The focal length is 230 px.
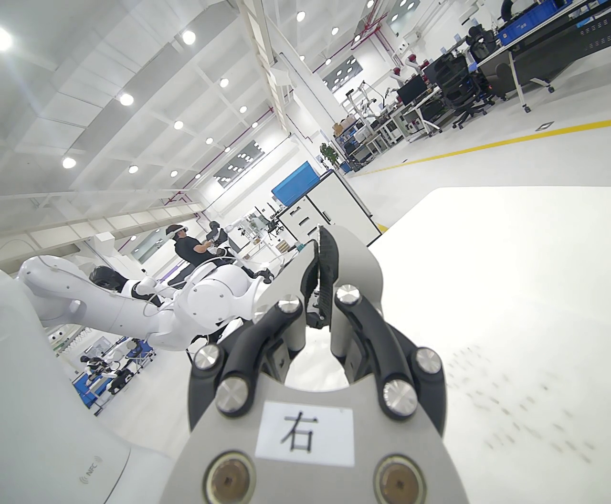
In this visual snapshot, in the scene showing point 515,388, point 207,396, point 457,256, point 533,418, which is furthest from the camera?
point 457,256

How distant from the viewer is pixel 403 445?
50mm

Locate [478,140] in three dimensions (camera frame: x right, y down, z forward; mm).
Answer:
(2028, -1163, 2688)

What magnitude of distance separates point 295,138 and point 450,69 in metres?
3.914

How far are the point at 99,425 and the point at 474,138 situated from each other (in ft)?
12.592

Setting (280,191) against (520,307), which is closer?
(520,307)

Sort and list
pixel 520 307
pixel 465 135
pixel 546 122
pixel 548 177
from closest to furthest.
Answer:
1. pixel 520 307
2. pixel 548 177
3. pixel 546 122
4. pixel 465 135

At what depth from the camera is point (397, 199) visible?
3.069 metres

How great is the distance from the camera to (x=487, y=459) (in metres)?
0.174

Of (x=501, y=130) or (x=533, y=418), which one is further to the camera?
(x=501, y=130)

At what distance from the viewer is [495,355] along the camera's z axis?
239 millimetres

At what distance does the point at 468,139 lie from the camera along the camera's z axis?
298.4 centimetres

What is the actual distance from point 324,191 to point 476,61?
3.400 metres

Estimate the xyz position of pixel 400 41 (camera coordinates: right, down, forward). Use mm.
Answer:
(2343, -5096, 5749)

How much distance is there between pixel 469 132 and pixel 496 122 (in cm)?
42.4

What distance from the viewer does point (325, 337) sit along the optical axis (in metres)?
0.505

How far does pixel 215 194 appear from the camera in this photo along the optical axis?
6444 millimetres

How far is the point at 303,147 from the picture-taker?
6.375 meters

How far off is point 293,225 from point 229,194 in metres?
4.766

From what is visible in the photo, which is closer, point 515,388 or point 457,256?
point 515,388

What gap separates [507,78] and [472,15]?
1255mm

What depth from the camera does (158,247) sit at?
607.8 cm

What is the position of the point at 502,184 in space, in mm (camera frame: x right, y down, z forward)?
(1460, -392, 1689)
